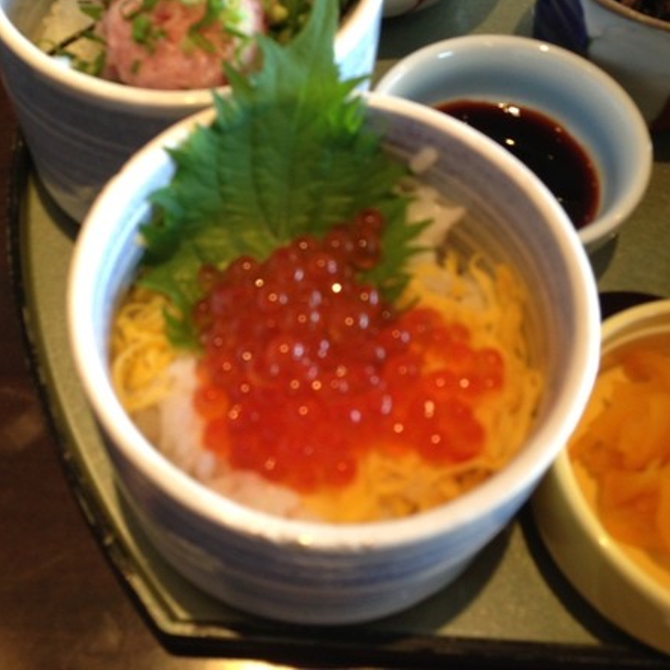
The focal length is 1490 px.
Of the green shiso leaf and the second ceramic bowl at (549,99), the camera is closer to the green shiso leaf.
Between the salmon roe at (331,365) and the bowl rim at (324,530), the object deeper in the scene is the salmon roe.
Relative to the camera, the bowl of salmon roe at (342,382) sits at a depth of 30.9 cm.
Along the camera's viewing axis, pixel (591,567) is 31.2 cm out.
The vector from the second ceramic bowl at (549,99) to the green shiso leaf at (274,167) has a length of 10.6 cm.
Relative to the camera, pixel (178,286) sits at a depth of 33.0 cm.
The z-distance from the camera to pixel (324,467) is 30.2 cm.
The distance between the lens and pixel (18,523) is 34.9 cm.
